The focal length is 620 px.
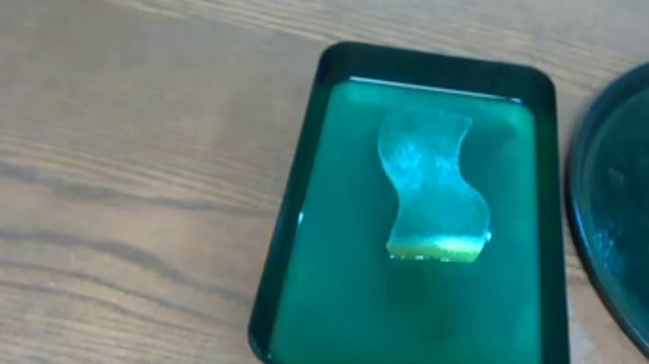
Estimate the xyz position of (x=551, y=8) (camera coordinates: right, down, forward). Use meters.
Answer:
(0.222, -0.171, 0.580)

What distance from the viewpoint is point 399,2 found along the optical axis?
583 mm

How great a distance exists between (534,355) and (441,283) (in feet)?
0.250

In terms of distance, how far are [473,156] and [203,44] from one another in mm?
252

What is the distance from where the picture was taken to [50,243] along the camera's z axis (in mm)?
439

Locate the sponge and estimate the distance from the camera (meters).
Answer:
(431, 192), 0.425 meters

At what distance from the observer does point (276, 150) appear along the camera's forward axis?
1.583ft

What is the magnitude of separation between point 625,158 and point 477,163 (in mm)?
124

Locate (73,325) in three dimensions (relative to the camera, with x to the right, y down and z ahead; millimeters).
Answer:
(-154, 89, 406)

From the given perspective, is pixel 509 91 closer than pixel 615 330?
No

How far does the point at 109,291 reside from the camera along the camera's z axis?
41.9 cm

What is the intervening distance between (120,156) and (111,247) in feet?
0.253

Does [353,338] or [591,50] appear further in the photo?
[591,50]

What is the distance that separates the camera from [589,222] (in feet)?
1.417

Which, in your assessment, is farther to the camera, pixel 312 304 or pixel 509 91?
pixel 509 91

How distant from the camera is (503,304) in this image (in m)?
0.401

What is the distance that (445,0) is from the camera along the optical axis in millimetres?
585

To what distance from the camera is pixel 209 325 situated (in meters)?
0.402
